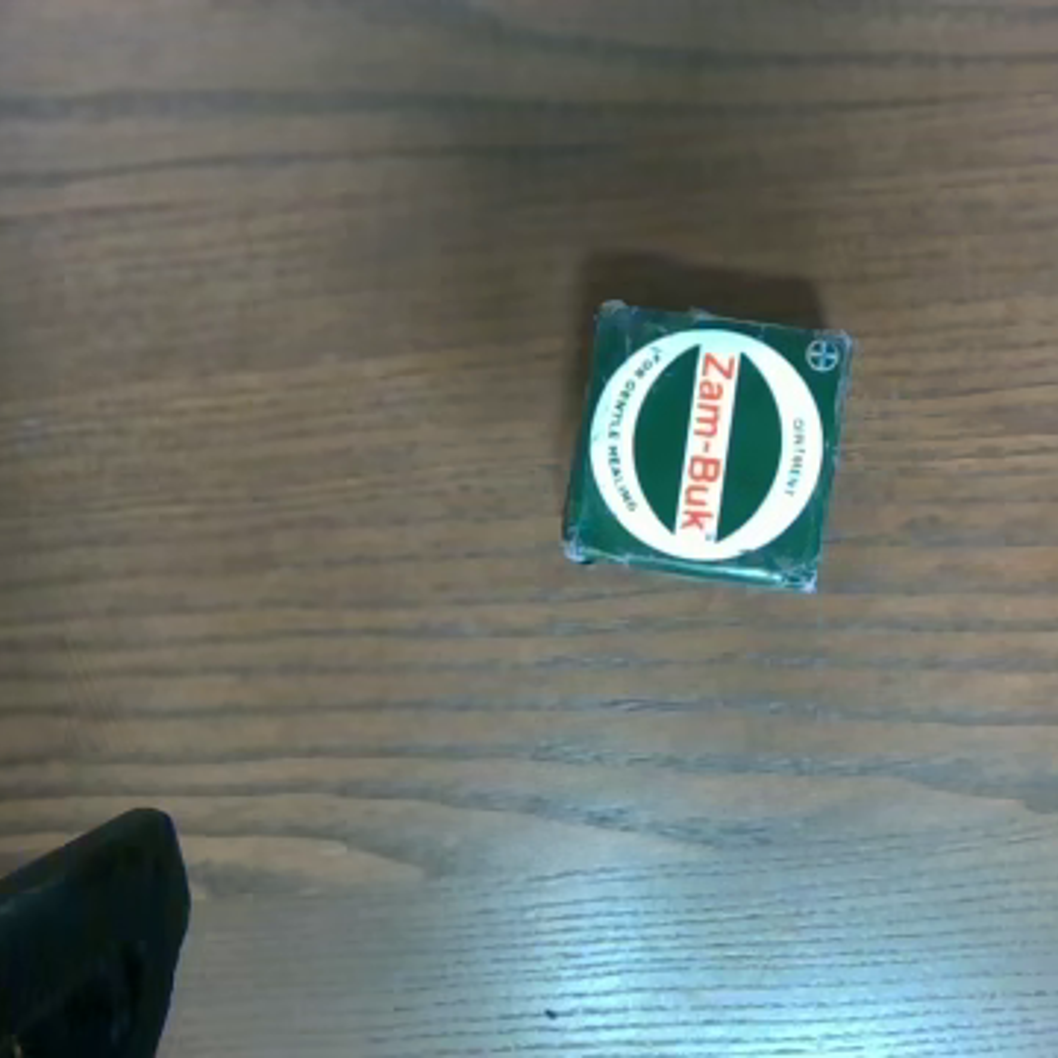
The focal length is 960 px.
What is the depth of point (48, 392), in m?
0.27
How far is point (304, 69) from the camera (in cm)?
26.5
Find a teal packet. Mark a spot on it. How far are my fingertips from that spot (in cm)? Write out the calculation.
Where the fingertips would meet: at (625, 867), depth ~ 9.5 cm
Teal packet: at (703, 468), depth ~ 23.0 cm
Forward = object depth - fingertip depth = 23.0 - 9.5 = 13.5 cm
Right of the fingertips ~ 1.7 cm
Down from the fingertips ~ -4.8 cm
Total distance = sqrt(forward**2 + right**2 + down**2) = sqrt(13.5**2 + 1.7**2 + (-4.8)**2) = 14.4 cm
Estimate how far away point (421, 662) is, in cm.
25.9
